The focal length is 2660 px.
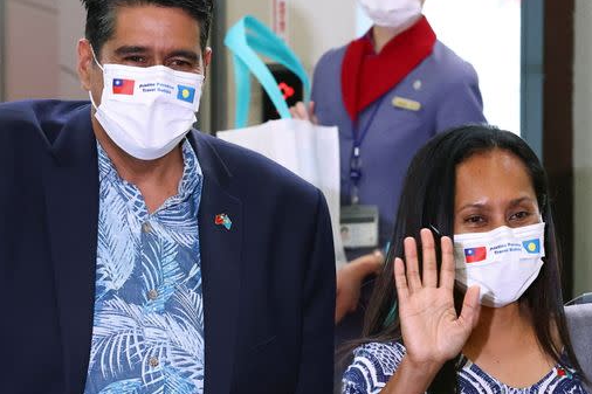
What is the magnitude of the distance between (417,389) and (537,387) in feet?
1.95

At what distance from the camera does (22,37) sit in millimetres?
7784

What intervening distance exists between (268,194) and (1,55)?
2.81m

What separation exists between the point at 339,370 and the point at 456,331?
1.62 metres

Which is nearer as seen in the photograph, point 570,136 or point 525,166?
point 525,166

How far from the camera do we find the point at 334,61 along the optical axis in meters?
8.03

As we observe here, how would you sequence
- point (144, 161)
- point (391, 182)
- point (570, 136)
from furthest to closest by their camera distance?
point (570, 136), point (391, 182), point (144, 161)

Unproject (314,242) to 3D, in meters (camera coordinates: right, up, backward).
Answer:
(0.03, -0.09, -5.02)

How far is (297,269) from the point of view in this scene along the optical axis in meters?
4.92

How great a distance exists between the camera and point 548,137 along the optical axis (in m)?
11.7

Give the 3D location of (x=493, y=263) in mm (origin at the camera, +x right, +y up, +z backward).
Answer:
(394, -133, -5319)

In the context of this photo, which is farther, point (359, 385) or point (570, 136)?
point (570, 136)

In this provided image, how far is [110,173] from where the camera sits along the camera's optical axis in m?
4.80

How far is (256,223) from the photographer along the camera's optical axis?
4.89m

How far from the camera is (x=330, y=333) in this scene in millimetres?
5023

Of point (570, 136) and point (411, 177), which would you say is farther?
point (570, 136)

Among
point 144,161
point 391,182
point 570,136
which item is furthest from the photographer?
point 570,136

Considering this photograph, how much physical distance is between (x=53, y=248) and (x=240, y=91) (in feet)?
12.3

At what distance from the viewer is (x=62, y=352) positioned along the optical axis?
4.38m

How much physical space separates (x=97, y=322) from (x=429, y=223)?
3.83 ft

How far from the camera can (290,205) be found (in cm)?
501

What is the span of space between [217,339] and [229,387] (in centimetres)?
9

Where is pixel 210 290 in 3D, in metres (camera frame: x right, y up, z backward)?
(-0.15, -0.16, -4.66)
